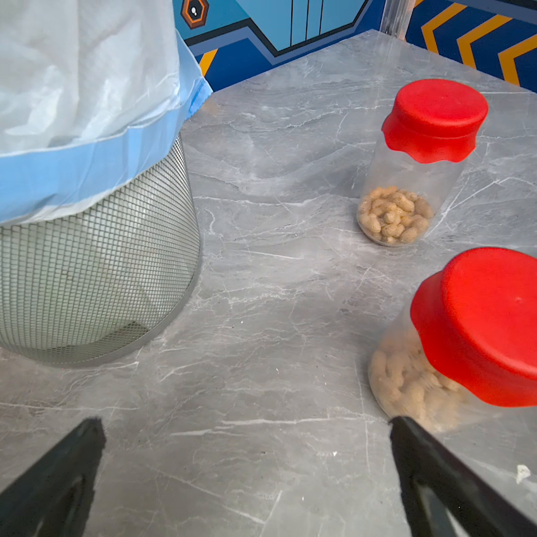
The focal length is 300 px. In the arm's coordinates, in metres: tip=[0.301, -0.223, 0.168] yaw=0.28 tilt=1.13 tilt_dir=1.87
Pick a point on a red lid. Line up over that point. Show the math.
Red lid: pixel (507, 325)
Where the gripper would land: (258, 477)
Gap right in the picture ≈ 0.117 m
Gap up in the picture ≈ 0.044 m
Picture right, in the arm's axes = (cos(yaw), sin(yaw)) = (cos(0.28), sin(0.28)) = (0.961, 0.276)
Picture up, in the arm's axes = (-sin(yaw), cos(yaw)) = (-0.276, 0.961)
Move = gap right × picture right + gap up × picture up = 0.117 × (0.961, 0.276) + 0.044 × (-0.276, 0.961) = (0.100, 0.075) m
Target = tip + move = (0.301, -0.223) + (0.100, 0.075) = (0.401, -0.148) m
Distance to move = √(0.100² + 0.075²) = 0.125 m
Lined up already (within 0.02 m)? 0.125 ≥ 0.02, so no
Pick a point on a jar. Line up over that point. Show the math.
Jar: pixel (426, 138)
Where the gripper would land: (258, 477)
Gap right in the picture ≈ 0.134 m
Gap up in the picture ≈ 0.192 m
Picture right, in the arm's axes = (cos(yaw), sin(yaw)) = (cos(0.28), sin(0.28)) = (0.961, 0.276)
Picture up, in the arm's axes = (-sin(yaw), cos(yaw)) = (-0.276, 0.961)
Move = gap right × picture right + gap up × picture up = 0.134 × (0.961, 0.276) + 0.192 × (-0.276, 0.961) = (0.076, 0.221) m
Target = tip + move = (0.301, -0.223) + (0.076, 0.221) = (0.377, -0.002) m
Distance to move = √(0.076² + 0.221²) = 0.234 m
Lined up already (within 0.02 m)? 0.234 ≥ 0.02, so no
